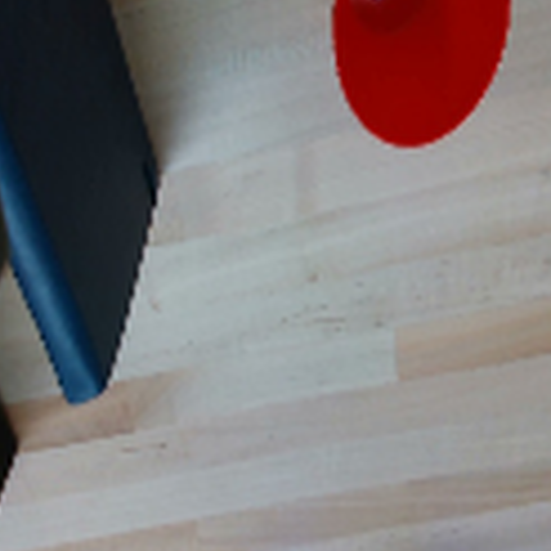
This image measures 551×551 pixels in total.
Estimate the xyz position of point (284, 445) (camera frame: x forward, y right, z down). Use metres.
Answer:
(0.424, 0.007, 0.098)

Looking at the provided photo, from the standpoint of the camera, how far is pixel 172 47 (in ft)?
1.041

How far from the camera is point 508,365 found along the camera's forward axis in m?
0.397

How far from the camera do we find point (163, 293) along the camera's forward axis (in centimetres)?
37.6

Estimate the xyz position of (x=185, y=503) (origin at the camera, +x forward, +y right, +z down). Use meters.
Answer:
(0.444, -0.071, 0.136)

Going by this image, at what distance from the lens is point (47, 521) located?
45.0 cm

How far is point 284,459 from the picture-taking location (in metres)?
0.428

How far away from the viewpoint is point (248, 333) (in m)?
0.388

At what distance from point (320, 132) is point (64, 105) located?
156 mm

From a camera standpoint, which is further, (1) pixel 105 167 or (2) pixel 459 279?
(2) pixel 459 279

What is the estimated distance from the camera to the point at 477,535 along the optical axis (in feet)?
1.499

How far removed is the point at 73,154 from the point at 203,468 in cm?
25.2

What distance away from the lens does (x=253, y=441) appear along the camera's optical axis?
1.384 ft

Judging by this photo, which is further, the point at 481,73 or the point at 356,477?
the point at 356,477

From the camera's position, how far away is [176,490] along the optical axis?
439mm

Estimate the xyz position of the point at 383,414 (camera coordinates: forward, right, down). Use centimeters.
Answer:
(41.3, 8.0, 7.7)

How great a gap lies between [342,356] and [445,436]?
97mm

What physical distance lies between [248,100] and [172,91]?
0.045 metres

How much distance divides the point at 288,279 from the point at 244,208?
0.049m

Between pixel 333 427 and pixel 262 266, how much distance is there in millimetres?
116

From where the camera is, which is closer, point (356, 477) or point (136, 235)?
point (136, 235)
